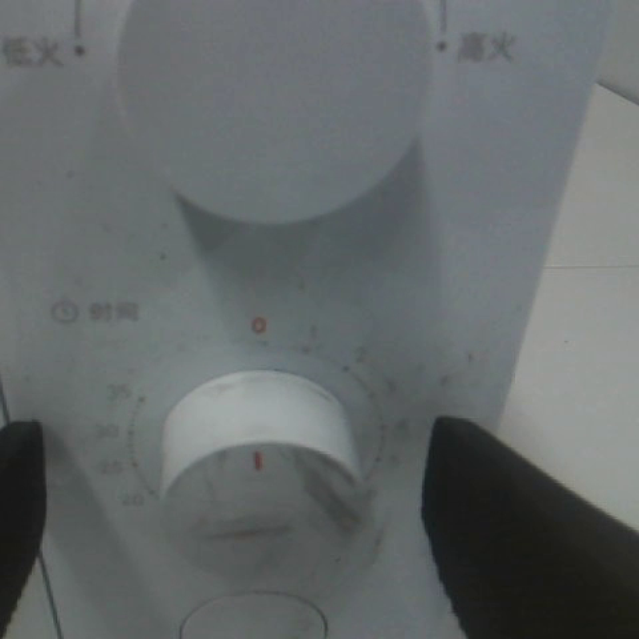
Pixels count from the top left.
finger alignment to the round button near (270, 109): right 0.00 m, up 0.06 m
